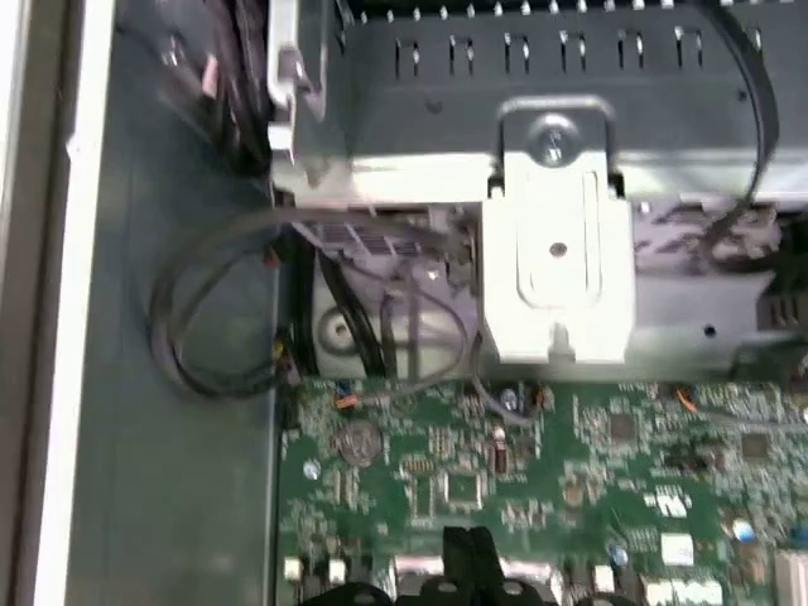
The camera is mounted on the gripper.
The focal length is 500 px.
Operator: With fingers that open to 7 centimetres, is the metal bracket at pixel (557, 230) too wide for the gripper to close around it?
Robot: Nope
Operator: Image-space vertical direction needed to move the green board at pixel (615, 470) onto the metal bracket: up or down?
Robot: up
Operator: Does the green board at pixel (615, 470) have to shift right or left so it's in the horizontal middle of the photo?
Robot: left
